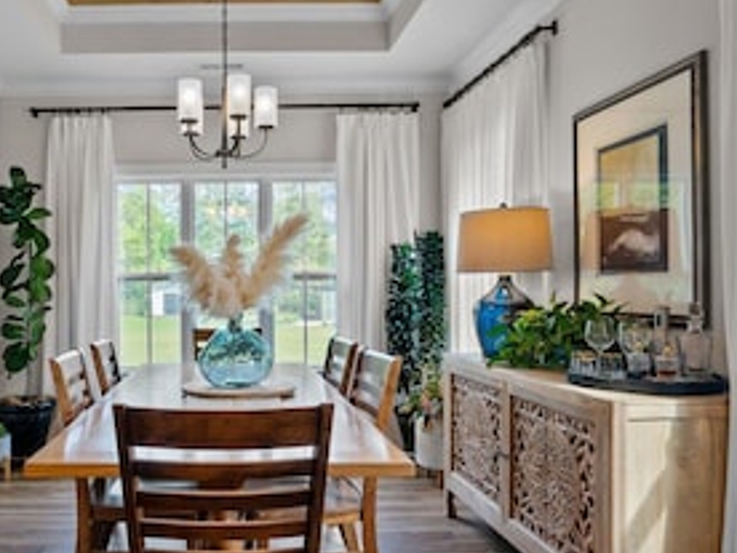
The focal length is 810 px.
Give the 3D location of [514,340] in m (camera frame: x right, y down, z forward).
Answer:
(0.56, 0.26, 3.42)

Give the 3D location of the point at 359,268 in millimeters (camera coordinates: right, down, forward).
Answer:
(-94, -53, 5603)

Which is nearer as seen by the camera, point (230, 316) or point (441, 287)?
point (230, 316)

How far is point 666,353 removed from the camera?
113 inches

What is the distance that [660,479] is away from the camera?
8.52 feet

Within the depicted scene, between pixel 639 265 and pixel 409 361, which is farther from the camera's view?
pixel 409 361

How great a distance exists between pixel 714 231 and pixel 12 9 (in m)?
3.31

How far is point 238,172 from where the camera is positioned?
223 inches

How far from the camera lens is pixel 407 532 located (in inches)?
152

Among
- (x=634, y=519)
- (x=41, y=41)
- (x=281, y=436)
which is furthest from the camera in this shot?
(x=41, y=41)

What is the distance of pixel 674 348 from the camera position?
2.91 meters

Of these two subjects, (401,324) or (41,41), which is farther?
(401,324)

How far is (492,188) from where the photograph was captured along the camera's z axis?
15.7 ft

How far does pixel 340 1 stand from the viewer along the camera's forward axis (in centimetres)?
490

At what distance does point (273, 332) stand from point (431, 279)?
46.2 inches

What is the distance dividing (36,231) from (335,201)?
2.07m

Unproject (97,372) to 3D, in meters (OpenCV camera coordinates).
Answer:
(-1.25, 0.44, 3.54)

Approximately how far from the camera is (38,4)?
13.7ft

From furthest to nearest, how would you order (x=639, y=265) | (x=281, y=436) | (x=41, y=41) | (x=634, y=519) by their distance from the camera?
1. (x=41, y=41)
2. (x=639, y=265)
3. (x=634, y=519)
4. (x=281, y=436)

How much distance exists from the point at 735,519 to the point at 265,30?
3.71 m

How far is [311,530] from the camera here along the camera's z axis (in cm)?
166

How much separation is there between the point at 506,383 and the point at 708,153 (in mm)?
1088

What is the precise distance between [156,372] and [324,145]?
244cm
